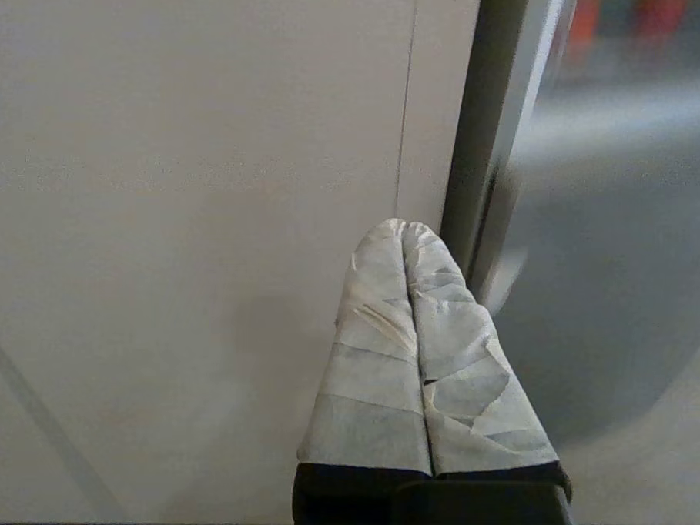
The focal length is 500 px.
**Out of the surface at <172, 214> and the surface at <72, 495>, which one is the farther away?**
surface at <72, 495>

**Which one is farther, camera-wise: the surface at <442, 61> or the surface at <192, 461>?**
surface at <192, 461>

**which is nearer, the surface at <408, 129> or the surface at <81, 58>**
surface at <81, 58>

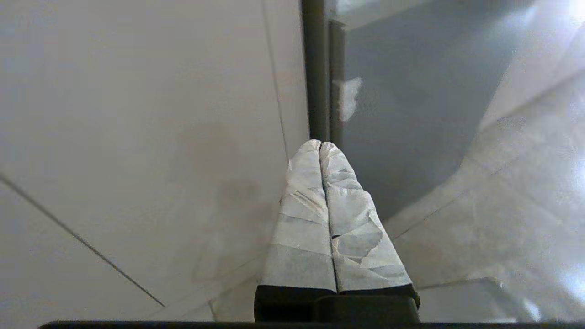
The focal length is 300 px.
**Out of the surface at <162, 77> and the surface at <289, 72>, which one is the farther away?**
surface at <289, 72>

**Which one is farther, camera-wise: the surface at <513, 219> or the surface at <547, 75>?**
surface at <547, 75>

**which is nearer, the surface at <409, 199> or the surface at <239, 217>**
surface at <239, 217>

